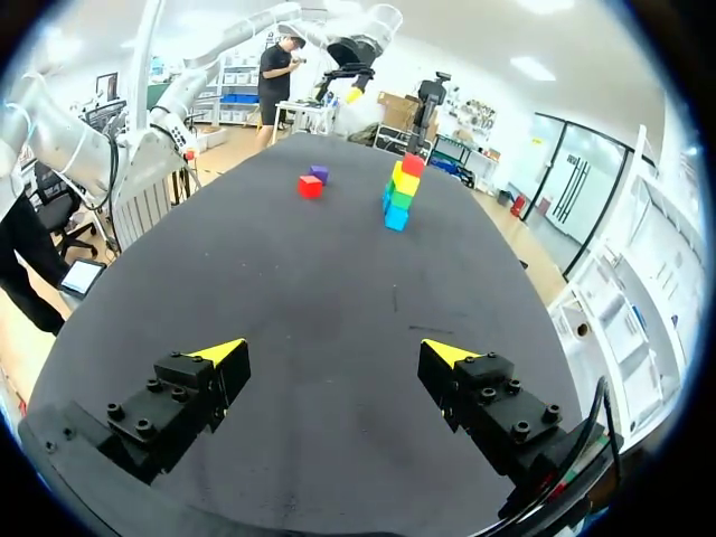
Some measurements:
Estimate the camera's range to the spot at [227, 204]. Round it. 34 cm.
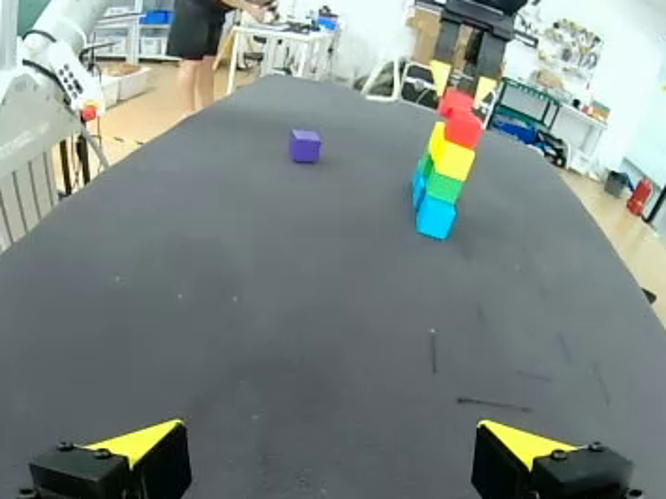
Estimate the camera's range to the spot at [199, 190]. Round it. 37 cm.
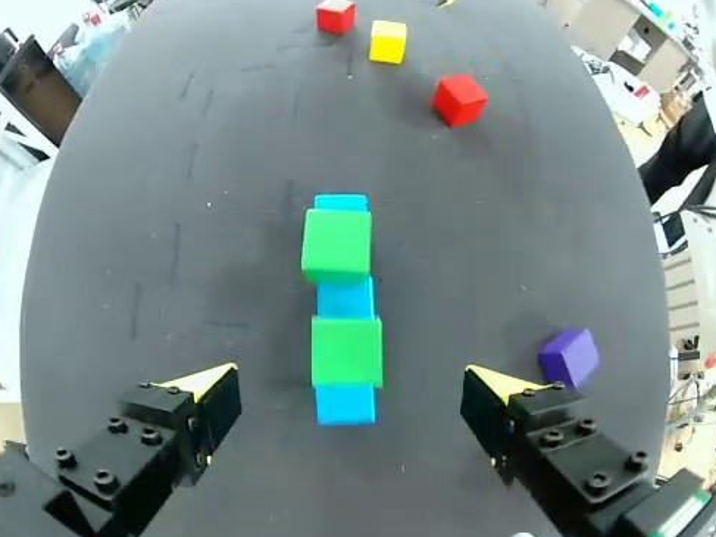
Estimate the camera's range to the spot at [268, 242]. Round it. 20 cm.
